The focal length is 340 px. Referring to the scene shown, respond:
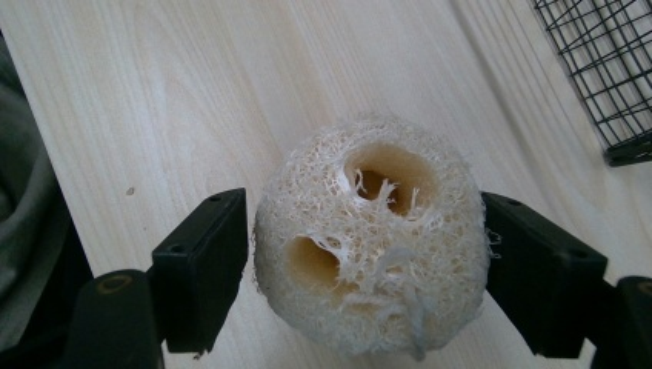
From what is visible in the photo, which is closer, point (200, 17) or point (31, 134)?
point (200, 17)

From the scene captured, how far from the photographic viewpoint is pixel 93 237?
0.161 meters

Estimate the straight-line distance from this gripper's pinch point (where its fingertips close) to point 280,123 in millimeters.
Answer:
71

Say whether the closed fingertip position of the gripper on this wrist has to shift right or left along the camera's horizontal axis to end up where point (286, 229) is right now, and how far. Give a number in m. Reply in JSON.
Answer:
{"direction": "left", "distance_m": 0.018}

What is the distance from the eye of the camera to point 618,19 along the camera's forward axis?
0.547 ft

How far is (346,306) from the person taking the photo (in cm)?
7.4

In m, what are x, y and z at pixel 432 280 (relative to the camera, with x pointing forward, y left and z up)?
(0.075, -0.024, -0.022)

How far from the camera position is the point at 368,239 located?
0.075 m

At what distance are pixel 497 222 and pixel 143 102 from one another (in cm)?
16.5

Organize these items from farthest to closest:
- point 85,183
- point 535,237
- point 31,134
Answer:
point 31,134 → point 85,183 → point 535,237

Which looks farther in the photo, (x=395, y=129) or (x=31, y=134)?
(x=31, y=134)

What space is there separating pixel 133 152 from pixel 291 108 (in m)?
0.081

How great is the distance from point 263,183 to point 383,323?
104mm

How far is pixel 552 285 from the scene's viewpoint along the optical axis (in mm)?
66

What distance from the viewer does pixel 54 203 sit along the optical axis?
0.242m

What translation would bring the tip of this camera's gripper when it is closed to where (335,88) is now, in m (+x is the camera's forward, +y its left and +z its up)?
(0.054, 0.004, 0.054)

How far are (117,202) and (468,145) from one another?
174 mm

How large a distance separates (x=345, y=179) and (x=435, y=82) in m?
0.111

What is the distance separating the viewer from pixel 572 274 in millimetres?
64

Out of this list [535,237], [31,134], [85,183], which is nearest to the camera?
[535,237]

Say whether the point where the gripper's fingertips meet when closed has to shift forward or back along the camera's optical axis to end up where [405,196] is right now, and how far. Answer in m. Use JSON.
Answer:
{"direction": "back", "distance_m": 0.030}

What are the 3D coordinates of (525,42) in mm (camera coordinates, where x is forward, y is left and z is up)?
(167, -101, 72)

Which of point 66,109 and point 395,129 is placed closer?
point 395,129

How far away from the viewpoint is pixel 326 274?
7.7 cm

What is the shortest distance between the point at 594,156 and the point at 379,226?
150 mm

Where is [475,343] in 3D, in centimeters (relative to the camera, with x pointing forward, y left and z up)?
(15.7, -7.1, -7.5)

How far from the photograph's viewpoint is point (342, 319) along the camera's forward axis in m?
0.074
